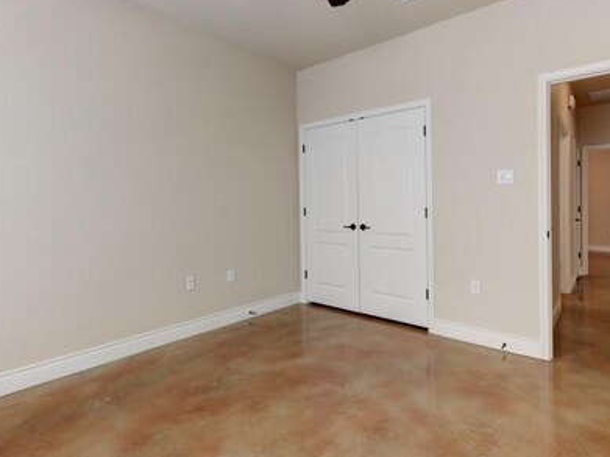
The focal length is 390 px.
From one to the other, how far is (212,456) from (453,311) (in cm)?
222

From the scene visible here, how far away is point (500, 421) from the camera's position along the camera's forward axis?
212 cm

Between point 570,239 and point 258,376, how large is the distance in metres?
4.20

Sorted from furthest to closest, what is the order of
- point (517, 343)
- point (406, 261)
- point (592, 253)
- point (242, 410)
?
1. point (592, 253)
2. point (406, 261)
3. point (517, 343)
4. point (242, 410)

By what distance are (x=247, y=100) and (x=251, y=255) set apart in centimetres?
164

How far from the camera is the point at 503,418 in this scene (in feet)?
7.04

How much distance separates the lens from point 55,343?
3.10 metres

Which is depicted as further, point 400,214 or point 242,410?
point 400,214

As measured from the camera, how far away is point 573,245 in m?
4.92

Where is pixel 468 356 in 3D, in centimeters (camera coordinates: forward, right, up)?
(300, 130, -99)

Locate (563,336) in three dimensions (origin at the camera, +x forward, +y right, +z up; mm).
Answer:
(3269, 2295, -941)

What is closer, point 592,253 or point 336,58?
point 336,58

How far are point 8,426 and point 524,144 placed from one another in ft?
12.4

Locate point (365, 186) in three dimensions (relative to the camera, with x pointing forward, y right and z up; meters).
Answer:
(4.03, 0.66, 0.45)

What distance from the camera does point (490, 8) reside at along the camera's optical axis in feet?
9.49

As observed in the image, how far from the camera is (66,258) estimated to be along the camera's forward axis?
3122 mm

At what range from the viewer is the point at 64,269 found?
3.12 m

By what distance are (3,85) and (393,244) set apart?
325cm

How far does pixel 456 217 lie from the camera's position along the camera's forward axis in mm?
3288

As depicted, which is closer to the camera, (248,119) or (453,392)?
(453,392)

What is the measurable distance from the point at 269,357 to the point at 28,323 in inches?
65.3

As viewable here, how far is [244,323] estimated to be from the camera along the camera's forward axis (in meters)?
4.12

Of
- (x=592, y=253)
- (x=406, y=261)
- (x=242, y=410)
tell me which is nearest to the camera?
(x=242, y=410)
